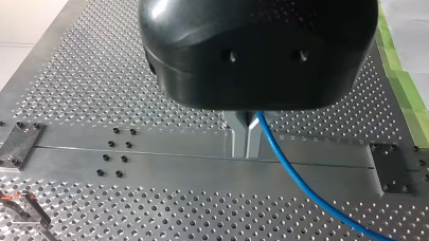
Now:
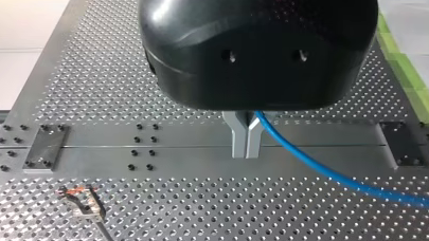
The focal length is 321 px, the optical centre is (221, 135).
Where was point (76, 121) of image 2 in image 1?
[54, 120]
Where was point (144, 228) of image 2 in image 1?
[102, 239]
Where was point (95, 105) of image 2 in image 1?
[76, 105]
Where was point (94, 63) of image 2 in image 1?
[83, 63]
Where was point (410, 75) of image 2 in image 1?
[410, 95]
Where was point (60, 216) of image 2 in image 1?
hidden
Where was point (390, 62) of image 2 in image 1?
[390, 80]
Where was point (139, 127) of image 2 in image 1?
[115, 131]
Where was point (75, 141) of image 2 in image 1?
[49, 140]
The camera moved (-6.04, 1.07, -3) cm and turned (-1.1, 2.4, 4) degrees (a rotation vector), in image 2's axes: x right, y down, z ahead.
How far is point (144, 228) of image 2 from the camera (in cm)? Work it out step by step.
Same point in image 1: (102, 239)
Lens distortion: small
Corrected for the turn = (102, 239) rotated by (1.1, -2.4, -4) degrees = (95, 242)
Disparity in x = 95 - 144 = -49 px
Pixels from centre = 95 - 221 = -126 px
Depth = (focal length * move right - pixels from centre * move ahead) / disparity = (321 * (-6.04) - (-126) * (-3)) / (-49) = (-1938.84 - 378) / (-49) = -2316.84 / (-49) = 47.3 cm
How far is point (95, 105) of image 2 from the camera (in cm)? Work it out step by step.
Same point in image 1: (76, 105)
Lens distortion: small
Corrected for the turn = (76, 105) rotated by (1.1, -2.4, -4) degrees = (57, 109)
Disparity in x = 57 - 95 = -38 px
Pixels from centre = 57 - 221 = -164 px
Depth = (focal length * move right - pixels from centre * move ahead) / disparity = (321 * (-6.04) - (-164) * (-3)) / (-38) = (-1938.84 - 492) / (-38) = -2430.84 / (-38) = 64.0 cm
